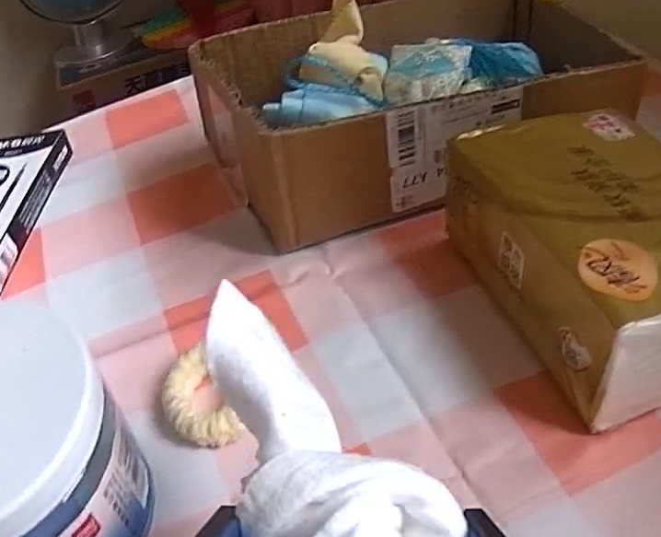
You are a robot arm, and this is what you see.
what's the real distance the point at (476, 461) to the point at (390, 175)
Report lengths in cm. ~14.8 centimetres
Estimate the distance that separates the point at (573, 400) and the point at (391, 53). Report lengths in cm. ~24.6 centimetres
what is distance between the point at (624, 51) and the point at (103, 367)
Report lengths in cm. ~33.2 centimetres
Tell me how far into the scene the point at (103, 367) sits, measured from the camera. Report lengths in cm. ~30.1 centimetres
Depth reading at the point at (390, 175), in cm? ~33.2 centimetres
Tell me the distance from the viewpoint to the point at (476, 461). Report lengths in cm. ~24.4 centimetres
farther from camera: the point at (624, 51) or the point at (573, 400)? the point at (624, 51)
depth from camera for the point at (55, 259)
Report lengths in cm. ~36.8 centimetres
